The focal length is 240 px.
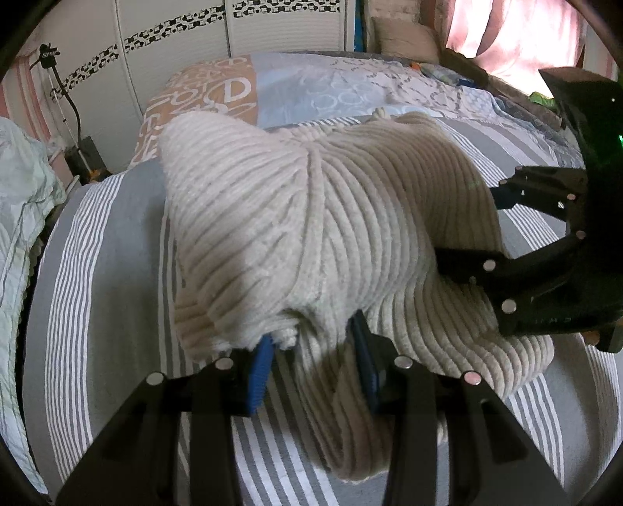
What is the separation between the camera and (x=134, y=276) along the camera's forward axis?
0.16 metres

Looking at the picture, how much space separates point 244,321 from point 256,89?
42.05 inches

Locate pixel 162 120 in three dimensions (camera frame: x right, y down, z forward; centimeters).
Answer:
(-64.9, -59.1, 77.5)

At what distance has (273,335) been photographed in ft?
0.31

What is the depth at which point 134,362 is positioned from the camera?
0.12m

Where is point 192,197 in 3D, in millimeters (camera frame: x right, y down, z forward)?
(-46, -22, 83)

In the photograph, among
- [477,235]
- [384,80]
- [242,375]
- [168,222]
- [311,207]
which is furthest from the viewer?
[384,80]

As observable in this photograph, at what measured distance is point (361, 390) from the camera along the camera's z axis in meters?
0.09

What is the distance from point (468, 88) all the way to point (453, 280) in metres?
1.46

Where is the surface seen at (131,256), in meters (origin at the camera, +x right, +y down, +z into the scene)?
(-0.163, 0.001, 0.173)

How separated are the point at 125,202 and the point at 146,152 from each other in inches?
27.66

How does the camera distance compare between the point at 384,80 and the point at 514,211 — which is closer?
the point at 514,211

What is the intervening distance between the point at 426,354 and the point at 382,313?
1.24 inches

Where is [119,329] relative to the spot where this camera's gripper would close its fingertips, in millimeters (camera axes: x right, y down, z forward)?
(-147, 22, 2)

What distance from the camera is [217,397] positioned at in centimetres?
5.7

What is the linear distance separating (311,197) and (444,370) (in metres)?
0.10

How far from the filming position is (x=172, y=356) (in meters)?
0.13

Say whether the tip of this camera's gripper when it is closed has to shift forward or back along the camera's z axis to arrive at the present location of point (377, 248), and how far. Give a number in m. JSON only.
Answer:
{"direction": "back", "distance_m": 0.028}

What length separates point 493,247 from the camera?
0.391 feet

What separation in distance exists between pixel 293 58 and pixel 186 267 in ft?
5.04

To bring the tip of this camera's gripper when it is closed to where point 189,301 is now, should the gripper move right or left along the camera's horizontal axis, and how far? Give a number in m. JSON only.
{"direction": "left", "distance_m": 0.053}

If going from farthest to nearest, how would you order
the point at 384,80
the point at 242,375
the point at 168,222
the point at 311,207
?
the point at 384,80 > the point at 168,222 > the point at 311,207 > the point at 242,375

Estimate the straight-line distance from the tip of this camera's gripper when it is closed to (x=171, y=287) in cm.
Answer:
10.8

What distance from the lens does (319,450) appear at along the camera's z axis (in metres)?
0.10

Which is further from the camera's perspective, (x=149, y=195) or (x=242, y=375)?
(x=149, y=195)

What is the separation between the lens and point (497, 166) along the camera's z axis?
0.26 m
